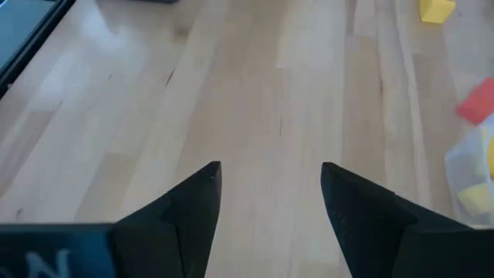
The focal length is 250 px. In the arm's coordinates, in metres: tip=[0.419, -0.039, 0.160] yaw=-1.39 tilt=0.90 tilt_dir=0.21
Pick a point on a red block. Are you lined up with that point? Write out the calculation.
Red block: at (475, 108)
Spot straight below the gripper: (264, 240)
Gap right in the picture ≈ 0.265 m
Gap up in the picture ≈ 0.149 m
Picture right, in the arm's axes = (cos(yaw), sin(yaw)) = (cos(-1.39), sin(-1.39)) = (0.180, -0.984)
Picture up, in the arm's axes = (-sin(yaw), cos(yaw)) = (0.984, 0.180)
Move = gap right × picture right + gap up × picture up = 0.265 × (0.180, -0.984) + 0.149 × (0.984, 0.180) = (0.194, -0.234) m
New position = tip + move = (0.419, -0.039) + (0.194, -0.234) = (0.613, -0.273) m
Length of the move = √(0.194² + (-0.234)²) = 0.304 m
Lined up (within 0.02 m)? 0.304 ≥ 0.02, so no
